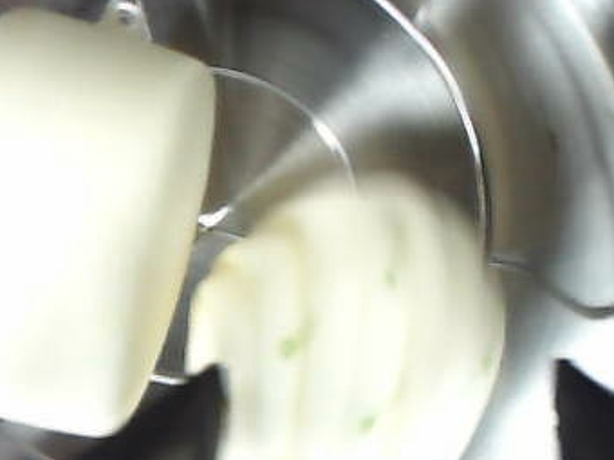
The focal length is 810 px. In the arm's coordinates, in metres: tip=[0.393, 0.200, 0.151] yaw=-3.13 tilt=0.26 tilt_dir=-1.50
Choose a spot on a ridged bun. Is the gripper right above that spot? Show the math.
Ridged bun: pixel (356, 350)
Spot straight below the gripper: (392, 389)
Offset right in the picture ~ -0.006 m
Offset up in the picture ~ 0.006 m
Picture right, in the arm's axes = (cos(yaw), sin(yaw)) = (cos(-3.13), sin(-3.13)) = (-1.000, -0.012)
Picture up, in the arm's axes = (-sin(yaw), cos(yaw)) = (0.012, -1.000)
Move = offset right * picture right + offset up * picture up = -0.006 * (-1.000, -0.012) + 0.006 * (0.012, -1.000) = (0.006, -0.006) m
New position = tip + move = (0.393, 0.200) + (0.006, -0.006) = (0.399, 0.194) m
Distance to move = sqrt(0.006**2 + (-0.006)**2) = 0.008 m
Lined up (within 0.02 m)? 0.008 < 0.02, so yes
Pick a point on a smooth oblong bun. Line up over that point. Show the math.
Smooth oblong bun: pixel (37, 242)
Spot straight below the gripper: (392, 389)
Offset right in the picture ~ -0.049 m
Offset up in the picture ~ 0.024 m
Picture right, in the arm's axes = (cos(yaw), sin(yaw)) = (cos(-3.13), sin(-3.13)) = (-1.000, -0.012)
Picture up, in the arm's axes = (-sin(yaw), cos(yaw)) = (0.012, -1.000)
Move = offset right * picture right + offset up * picture up = -0.049 * (-1.000, -0.012) + 0.024 * (0.012, -1.000) = (0.049, -0.023) m
New position = tip + move = (0.393, 0.200) + (0.049, -0.023) = (0.442, 0.177) m
Distance to move = sqrt(0.049**2 + (-0.023)**2) = 0.054 m
Lined up before moving (within 0.02 m)? 0.054 >= 0.02, so no
